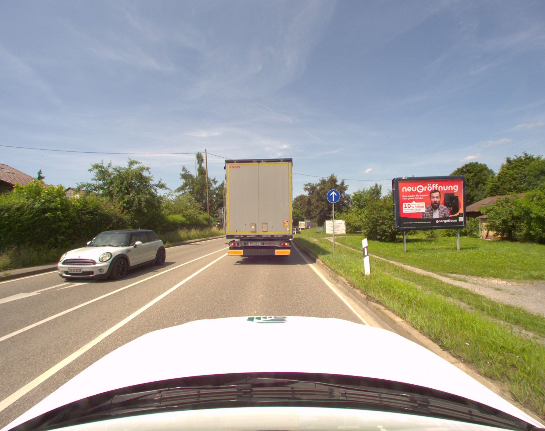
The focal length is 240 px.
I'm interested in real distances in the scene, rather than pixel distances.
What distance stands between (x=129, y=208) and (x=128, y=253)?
10743 mm

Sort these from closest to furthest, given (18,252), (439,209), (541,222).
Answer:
(18,252)
(439,209)
(541,222)

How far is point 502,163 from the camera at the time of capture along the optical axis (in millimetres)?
43514

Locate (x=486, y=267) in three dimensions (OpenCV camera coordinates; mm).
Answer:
(7864, 1909, 9260)

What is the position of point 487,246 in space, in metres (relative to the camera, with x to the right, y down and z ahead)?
(12.70, 1.80, 14.93)

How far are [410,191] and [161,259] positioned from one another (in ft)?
42.3

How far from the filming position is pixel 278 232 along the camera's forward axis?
9230 millimetres

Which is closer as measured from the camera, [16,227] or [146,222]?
[16,227]

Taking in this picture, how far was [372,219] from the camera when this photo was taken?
20019 millimetres

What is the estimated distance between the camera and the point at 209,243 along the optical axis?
2038 centimetres

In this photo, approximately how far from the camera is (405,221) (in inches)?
532

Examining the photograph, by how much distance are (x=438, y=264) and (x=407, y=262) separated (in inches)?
48.1

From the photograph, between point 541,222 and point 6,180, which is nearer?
point 541,222

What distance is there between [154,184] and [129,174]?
5.99 ft

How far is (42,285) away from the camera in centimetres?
619

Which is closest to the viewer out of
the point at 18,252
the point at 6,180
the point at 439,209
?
the point at 18,252

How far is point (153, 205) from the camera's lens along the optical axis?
59.3 feet

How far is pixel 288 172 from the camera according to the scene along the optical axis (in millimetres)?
9341

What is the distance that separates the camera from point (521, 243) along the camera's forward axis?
51.1 ft

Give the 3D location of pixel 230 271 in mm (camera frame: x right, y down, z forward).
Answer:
(-1435, 1841, 8115)

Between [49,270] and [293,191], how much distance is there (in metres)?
8.96

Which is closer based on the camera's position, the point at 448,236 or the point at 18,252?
the point at 18,252

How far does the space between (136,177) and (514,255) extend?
22248mm
